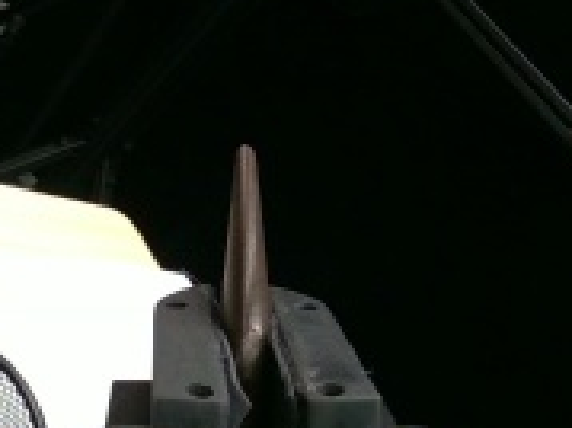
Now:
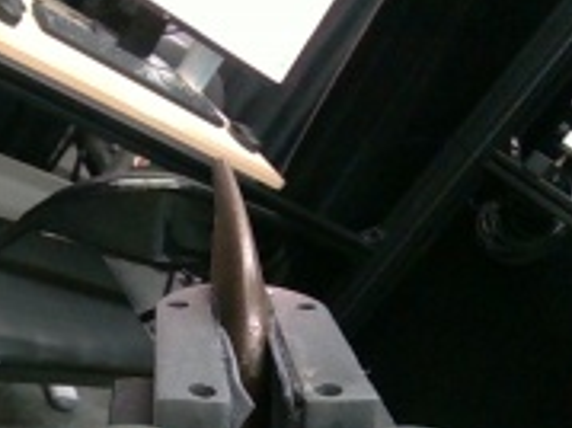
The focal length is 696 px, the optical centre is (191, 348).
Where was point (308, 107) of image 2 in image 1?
out of view
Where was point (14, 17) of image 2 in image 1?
out of view
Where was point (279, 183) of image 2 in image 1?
out of view
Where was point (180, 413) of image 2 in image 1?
on the gripper
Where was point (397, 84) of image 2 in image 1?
out of view
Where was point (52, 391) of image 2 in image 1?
out of view
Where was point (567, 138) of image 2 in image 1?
out of view
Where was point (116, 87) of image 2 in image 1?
out of view
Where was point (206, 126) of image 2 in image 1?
out of view
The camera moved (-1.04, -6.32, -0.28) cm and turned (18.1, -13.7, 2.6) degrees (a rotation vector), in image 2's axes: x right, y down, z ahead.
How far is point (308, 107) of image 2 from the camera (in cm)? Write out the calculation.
Match in image 1: out of view, so can't triangulate
Depth by eye ≈ 149.1 cm
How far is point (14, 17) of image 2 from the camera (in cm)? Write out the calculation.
Match in image 1: out of view, so can't triangulate
Depth by eye ≈ 112.8 cm
